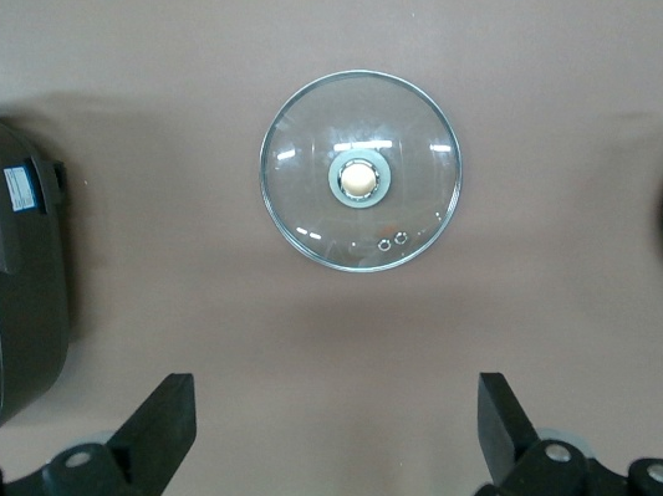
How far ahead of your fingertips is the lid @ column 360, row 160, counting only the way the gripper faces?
382 millimetres

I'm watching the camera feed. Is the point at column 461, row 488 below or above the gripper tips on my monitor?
below

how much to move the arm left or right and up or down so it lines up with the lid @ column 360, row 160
0 millimetres to the right, then 76 millimetres up

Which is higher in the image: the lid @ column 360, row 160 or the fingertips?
the lid @ column 360, row 160

